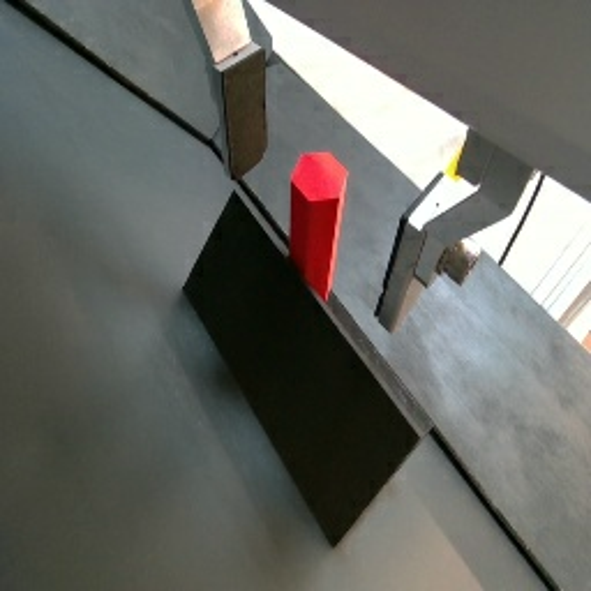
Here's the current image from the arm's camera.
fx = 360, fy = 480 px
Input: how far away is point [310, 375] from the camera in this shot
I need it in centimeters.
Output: Approximately 15.0 cm
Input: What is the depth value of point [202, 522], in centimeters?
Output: Approximately 10.6 cm
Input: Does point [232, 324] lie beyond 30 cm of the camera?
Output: No
